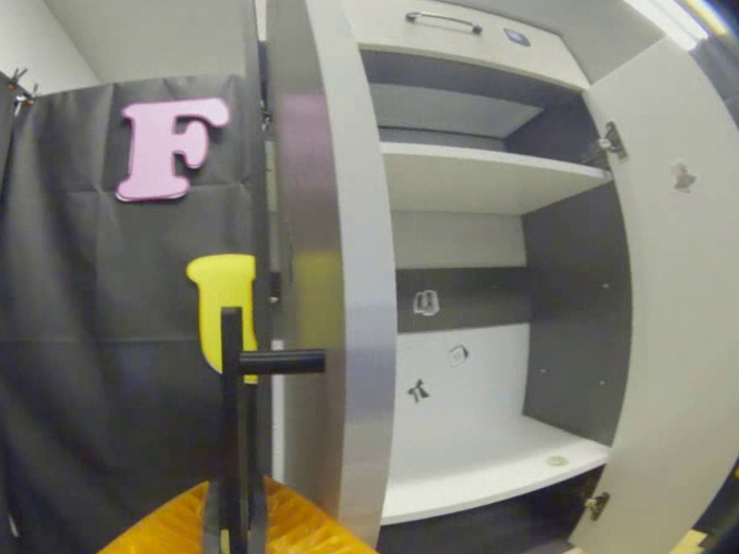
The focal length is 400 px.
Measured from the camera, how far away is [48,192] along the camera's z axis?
36.6cm

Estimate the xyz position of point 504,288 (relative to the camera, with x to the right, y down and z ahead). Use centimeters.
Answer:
(12.7, 1.0, 35.0)

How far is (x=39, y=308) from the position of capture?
0.352m

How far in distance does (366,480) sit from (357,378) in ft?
0.112

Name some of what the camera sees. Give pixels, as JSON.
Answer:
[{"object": "white wall", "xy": [6, 11]}]

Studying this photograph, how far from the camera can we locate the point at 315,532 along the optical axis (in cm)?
8.8

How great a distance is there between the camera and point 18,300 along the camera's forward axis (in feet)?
1.117

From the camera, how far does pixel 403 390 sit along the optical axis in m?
0.316

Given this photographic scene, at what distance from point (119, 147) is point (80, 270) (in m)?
0.198

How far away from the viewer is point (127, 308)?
1.310 ft

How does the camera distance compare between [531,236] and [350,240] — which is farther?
[531,236]

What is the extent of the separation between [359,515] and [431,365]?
0.239 meters

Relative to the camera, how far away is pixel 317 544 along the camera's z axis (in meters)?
0.081

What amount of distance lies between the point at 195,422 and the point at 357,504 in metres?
0.407

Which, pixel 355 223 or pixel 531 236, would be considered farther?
pixel 531 236

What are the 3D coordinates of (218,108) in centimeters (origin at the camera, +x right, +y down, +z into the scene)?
(-19.1, -27.0, 46.8)

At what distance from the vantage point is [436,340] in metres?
0.328
